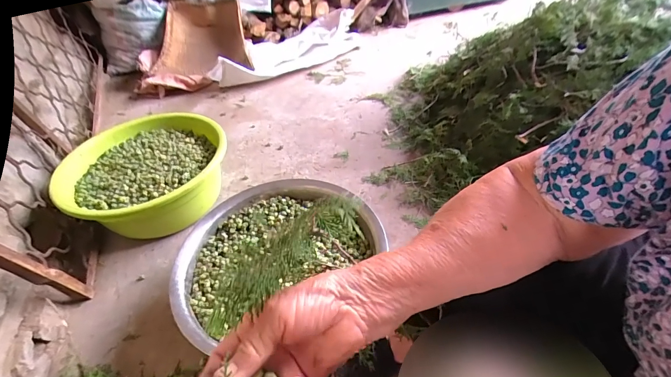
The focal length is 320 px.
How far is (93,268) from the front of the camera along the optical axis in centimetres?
84.0

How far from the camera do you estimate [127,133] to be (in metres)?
1.029

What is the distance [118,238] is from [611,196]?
1064mm

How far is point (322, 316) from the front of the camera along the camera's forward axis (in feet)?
0.744

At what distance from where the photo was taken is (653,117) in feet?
0.650

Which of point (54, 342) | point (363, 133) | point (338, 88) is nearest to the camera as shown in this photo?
point (54, 342)

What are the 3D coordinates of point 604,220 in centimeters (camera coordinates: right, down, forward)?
(19.7, 2.4, 23.8)

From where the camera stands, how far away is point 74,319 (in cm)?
75.1

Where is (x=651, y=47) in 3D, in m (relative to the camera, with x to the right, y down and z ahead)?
(0.778, -0.347, 0.798)

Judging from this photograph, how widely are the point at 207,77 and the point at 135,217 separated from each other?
37.66 inches

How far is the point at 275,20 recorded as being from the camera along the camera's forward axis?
184.4 centimetres

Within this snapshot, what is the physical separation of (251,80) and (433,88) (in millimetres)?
845

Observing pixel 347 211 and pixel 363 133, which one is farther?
pixel 363 133

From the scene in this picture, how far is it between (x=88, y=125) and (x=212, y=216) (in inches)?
36.06

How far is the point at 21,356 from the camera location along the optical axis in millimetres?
650

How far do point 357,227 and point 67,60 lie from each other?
4.749 feet

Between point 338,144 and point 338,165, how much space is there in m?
0.124

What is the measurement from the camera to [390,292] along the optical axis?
0.245m

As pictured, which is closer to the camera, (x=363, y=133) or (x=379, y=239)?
(x=379, y=239)

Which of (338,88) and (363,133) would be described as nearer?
(363,133)

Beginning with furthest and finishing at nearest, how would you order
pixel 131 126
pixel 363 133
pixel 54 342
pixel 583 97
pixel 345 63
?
pixel 345 63
pixel 363 133
pixel 131 126
pixel 583 97
pixel 54 342

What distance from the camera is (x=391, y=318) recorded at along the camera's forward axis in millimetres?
244

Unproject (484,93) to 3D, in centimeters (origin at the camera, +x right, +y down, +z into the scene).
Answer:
(45.4, -29.1, 98.9)
